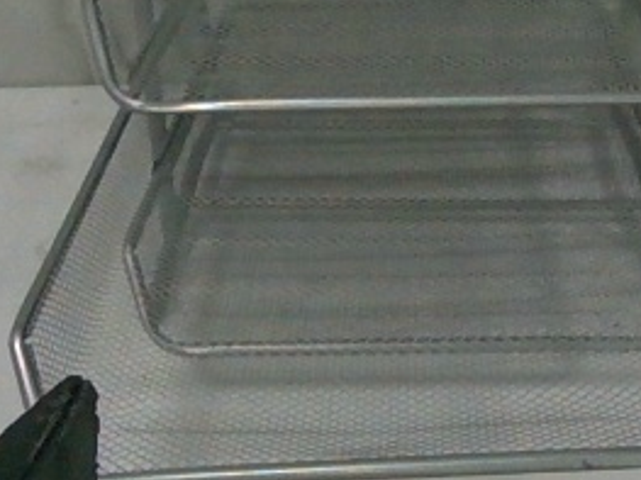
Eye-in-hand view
Looking at this photo, what's the depth of point <132, 257>?
Answer:
approximately 418 mm
Which of point <456, 305> and point <571, 132> is the camera farther from?
Answer:
point <571, 132>
By how much does the camera's distance to point <137, 57> exceed its distance to point <74, 342>?
Answer:
approximately 71 mm
Estimate how far from the lens point <471, 330> is.
Answer:
approximately 501 mm
Point <471, 330> from point <74, 342>, distance?
Answer:
approximately 223 mm
Point <132, 257> from point <571, 132>, distance?
Answer:
approximately 350 mm
